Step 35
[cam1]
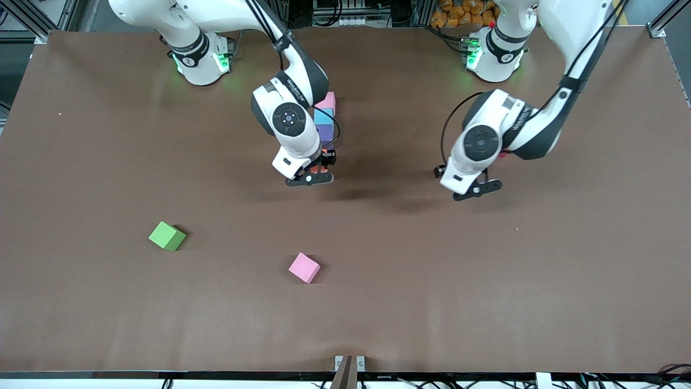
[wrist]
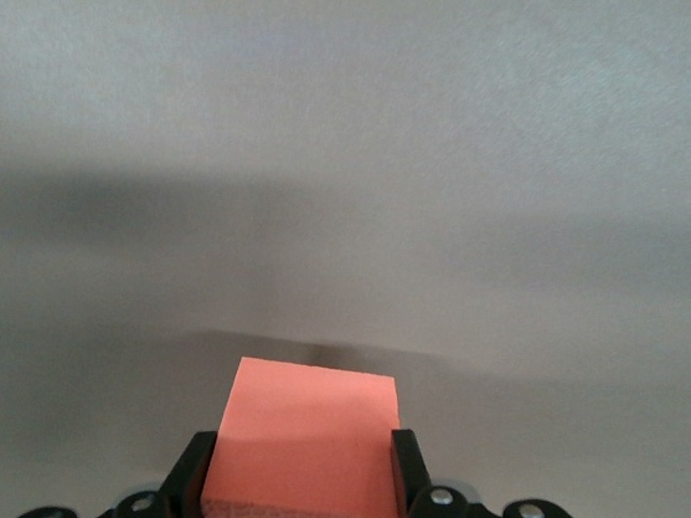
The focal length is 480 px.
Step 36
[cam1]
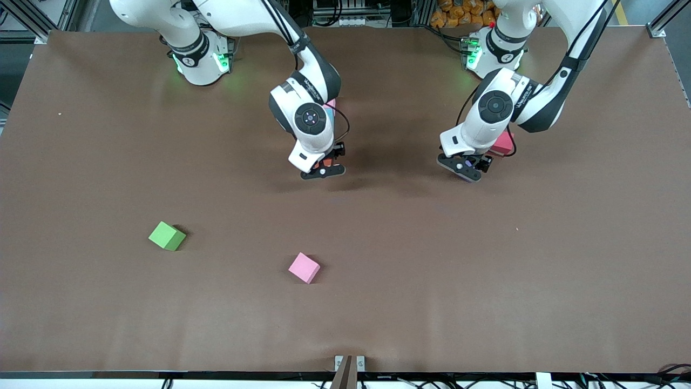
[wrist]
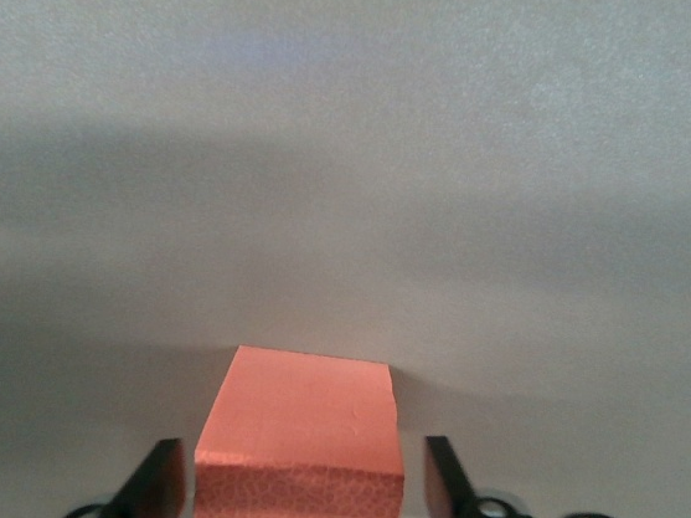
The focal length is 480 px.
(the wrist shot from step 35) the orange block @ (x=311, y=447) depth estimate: 13.8 cm
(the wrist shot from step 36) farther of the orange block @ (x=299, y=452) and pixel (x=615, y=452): pixel (x=615, y=452)
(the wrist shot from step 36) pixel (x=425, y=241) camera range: 17.4 cm
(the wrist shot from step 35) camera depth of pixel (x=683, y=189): 20.7 cm
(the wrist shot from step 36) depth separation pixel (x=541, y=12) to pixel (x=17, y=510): 5.3 cm
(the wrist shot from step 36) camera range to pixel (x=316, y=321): 18.2 cm
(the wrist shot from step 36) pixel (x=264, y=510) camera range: 12.8 cm
